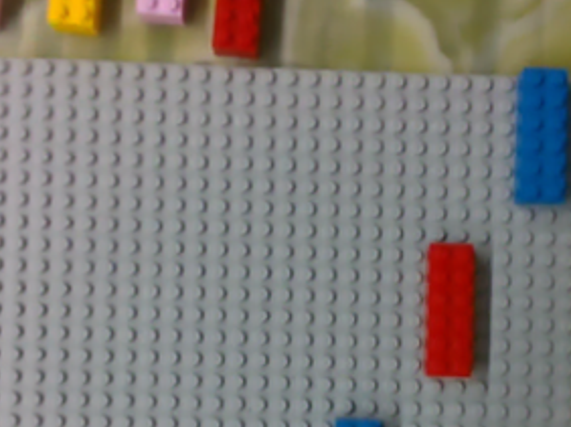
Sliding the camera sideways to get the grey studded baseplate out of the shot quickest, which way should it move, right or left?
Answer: Right
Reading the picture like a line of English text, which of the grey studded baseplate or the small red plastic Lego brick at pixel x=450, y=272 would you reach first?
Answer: The grey studded baseplate
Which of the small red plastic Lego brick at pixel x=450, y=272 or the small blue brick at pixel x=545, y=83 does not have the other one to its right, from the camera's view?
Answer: The small blue brick
